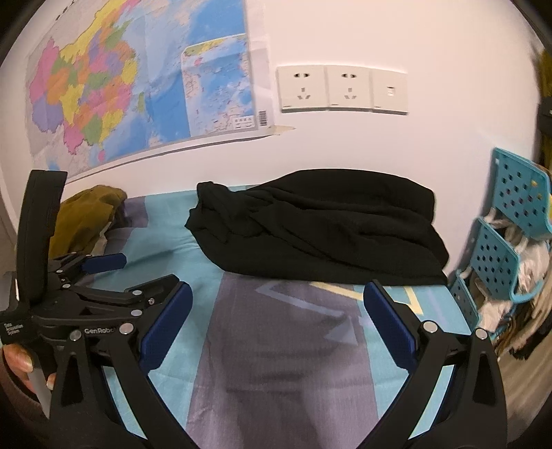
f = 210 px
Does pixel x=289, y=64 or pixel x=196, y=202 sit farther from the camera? pixel x=196, y=202
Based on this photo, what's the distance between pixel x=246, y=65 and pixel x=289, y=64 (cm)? 8.0
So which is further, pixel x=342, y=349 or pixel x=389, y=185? pixel x=389, y=185
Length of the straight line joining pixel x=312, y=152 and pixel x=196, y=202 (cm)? 26.5
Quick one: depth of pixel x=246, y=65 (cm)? 30.9
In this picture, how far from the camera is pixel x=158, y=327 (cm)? 6.7
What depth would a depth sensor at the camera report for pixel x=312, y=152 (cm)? 39.8
